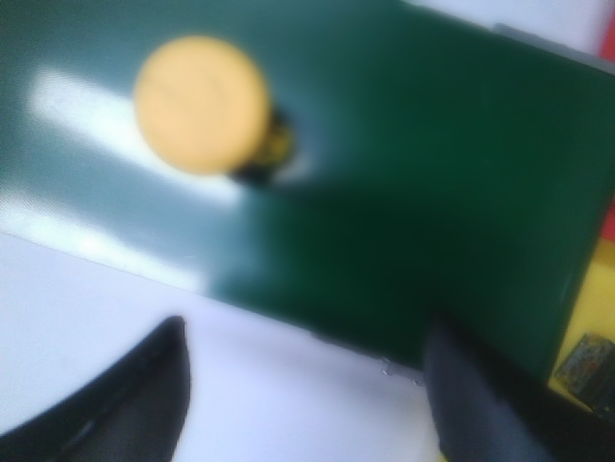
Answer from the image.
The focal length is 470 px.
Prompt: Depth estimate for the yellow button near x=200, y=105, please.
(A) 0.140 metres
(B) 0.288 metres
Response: A

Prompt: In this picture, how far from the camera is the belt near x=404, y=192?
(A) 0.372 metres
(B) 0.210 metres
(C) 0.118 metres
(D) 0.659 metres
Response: B

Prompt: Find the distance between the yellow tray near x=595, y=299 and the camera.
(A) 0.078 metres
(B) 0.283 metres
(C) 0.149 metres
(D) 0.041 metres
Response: B

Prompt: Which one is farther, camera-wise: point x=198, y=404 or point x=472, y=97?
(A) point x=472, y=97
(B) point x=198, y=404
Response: B

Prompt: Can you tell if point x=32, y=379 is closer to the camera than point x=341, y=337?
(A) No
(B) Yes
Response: A

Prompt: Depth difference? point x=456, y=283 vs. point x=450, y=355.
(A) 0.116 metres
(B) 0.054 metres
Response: A

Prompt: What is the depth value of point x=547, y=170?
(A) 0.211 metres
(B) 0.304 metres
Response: A

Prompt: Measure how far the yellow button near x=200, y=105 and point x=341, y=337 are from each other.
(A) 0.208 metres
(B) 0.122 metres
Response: B

